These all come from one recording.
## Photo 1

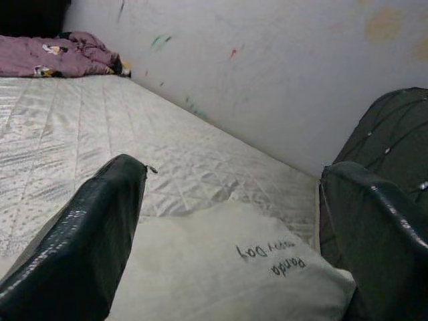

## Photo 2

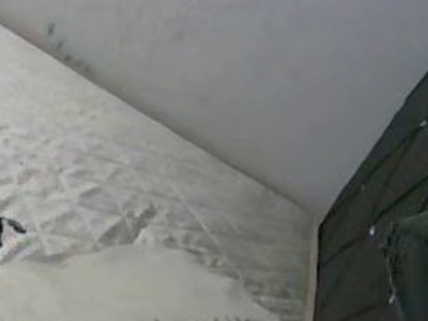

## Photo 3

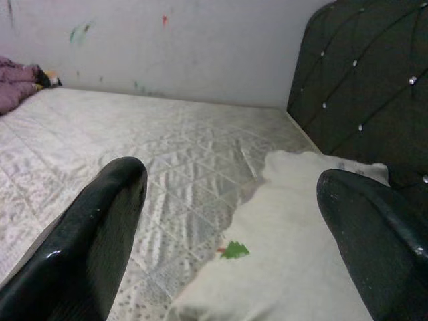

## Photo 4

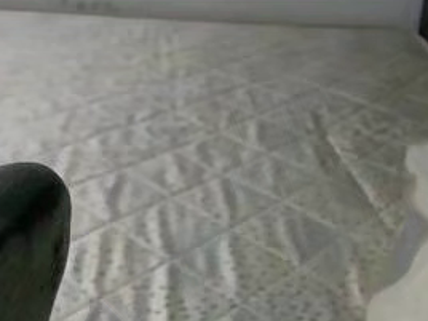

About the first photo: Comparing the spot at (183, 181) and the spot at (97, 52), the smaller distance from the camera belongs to the spot at (183, 181).
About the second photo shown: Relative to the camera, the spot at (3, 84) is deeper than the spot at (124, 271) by 0.608 meters.
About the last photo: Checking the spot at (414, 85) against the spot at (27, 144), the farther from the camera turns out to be the spot at (414, 85).
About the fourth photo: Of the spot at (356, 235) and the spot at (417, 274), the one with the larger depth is the spot at (356, 235).
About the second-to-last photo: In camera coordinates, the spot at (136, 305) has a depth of 0.452 meters.
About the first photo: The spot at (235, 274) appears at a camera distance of 0.388 meters.
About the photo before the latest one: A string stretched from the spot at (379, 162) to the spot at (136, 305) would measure 0.684 meters.
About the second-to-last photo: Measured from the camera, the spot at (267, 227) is 0.451 meters away.
